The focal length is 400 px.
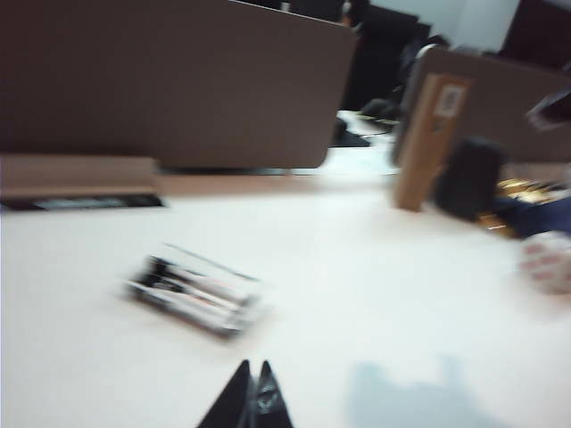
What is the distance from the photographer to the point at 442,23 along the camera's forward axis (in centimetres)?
454.0

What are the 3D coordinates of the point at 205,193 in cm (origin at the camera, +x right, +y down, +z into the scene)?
(-17.1, -4.1, 79.0)

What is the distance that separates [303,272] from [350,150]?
28.36 inches

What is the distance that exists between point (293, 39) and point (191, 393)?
656mm

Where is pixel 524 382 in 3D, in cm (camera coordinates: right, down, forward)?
(27.8, 20.2, 48.9)

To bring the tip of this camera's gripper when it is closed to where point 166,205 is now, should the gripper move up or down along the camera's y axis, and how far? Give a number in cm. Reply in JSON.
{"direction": "up", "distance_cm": 5.5}

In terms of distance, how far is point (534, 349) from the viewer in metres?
0.550

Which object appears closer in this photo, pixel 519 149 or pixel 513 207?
pixel 513 207

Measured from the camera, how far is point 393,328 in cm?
53.6

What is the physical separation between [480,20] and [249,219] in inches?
175.67

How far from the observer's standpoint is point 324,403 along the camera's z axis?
1.345 ft

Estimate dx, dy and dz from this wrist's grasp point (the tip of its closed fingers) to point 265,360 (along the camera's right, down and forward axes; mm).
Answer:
(-21, 122, 350)

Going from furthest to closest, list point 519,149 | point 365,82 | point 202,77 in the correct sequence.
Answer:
point 365,82
point 519,149
point 202,77

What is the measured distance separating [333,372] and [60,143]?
59.4cm

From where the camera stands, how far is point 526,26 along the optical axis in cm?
139.3

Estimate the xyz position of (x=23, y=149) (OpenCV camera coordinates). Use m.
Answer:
(-0.452, -0.110, 0.683)

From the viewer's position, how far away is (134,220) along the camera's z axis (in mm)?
653

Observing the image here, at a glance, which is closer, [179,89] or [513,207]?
[179,89]

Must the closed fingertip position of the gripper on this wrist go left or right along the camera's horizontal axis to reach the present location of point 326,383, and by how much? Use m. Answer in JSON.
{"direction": "right", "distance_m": 0.044}

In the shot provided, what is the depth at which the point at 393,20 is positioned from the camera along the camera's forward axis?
222.6cm

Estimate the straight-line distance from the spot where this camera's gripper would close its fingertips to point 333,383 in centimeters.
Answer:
37.2

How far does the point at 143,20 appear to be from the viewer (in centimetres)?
66.1

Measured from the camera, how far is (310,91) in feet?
2.837

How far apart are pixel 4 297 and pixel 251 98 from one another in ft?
1.770

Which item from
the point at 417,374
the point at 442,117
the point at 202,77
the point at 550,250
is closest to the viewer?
the point at 417,374

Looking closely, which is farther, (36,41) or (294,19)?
(294,19)

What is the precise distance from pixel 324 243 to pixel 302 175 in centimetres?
31.8
